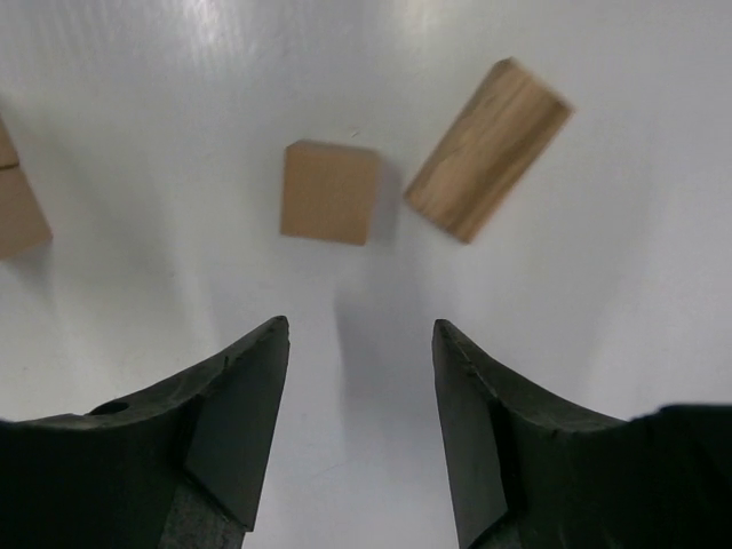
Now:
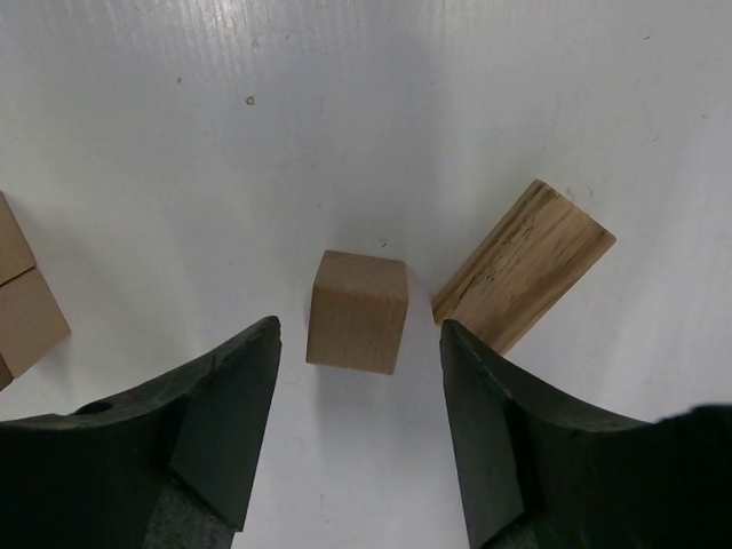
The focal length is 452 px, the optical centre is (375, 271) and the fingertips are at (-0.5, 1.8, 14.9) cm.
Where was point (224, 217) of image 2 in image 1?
[201, 108]
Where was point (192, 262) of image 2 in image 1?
[171, 155]
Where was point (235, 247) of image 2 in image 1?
[212, 137]
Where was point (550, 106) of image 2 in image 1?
out of view
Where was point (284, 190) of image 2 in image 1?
[258, 78]
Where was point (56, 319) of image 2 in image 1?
[37, 221]
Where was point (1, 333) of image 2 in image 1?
out of view
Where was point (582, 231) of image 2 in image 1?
[538, 104]
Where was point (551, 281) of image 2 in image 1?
[513, 157]
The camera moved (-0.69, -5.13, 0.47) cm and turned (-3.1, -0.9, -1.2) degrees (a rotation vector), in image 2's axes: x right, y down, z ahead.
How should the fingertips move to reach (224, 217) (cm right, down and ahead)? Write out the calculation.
In image 1: (201, 108)
Lens distortion: small
Corrected for the turn = (201, 108) rotated by (3.1, 0.9, 1.2) degrees = (209, 77)
Disparity in y = 77 − 217 = -140 px
Pixels from centre = 77 − 271 = -194 px
Depth = (focal length × move down − pixels from centre × move ahead) ÷ disparity = (452 × (-5.13) − (-194) × 0.47) ÷ (-140) = (-2318.76 − (-91.18)) ÷ (-140) = -2227.58 ÷ (-140) = 15.9 cm
Right of the camera = (x − centre x) × depth ÷ focal length = (224 − 375) × 15.9 ÷ 452 = -5.3 cm
Down from the camera = (y − centre y) × depth ÷ focal length = (217 − 271) × 15.9 ÷ 452 = -1.9 cm
From the fingertips = (right, down, depth) − fingertips = (-5.3, -1.9, 15.9) − (-0.5, 1.8, 14.9) = (-4.8, -3.7, 1.0) cm
Between the fingers? no
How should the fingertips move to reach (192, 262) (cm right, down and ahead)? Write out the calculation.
In image 1: (171, 155)
Lens distortion: small
Corrected for the turn = (171, 155) rotated by (3.1, 0.9, 1.2) degrees = (179, 125)
Disparity in y = 125 − 262 = -137 px
Pixels from centre = 125 − 271 = -146 px
Depth = (focal length × move down − pixels from centre × move ahead) ÷ disparity = (452 × (-5.13) − (-146) × 0.47) ÷ (-137) = (-2318.76 − (-68.62)) ÷ (-137) = -2250.14 ÷ (-137) = 16.4 cm
Right of the camera = (x − centre x) × depth ÷ focal length = (192 − 375) × 16.4 ÷ 452 = -6.6 cm
Down from the camera = (y − centre y) × depth ÷ focal length = (262 − 271) × 16.4 ÷ 452 = -0.3 cm
From the fingertips = (right, down, depth) − fingertips = (-6.6, -0.3, 16.4) − (-0.5, 1.8, 14.9) = (-6.1, -2.1, 1.5) cm
Between the fingers? no
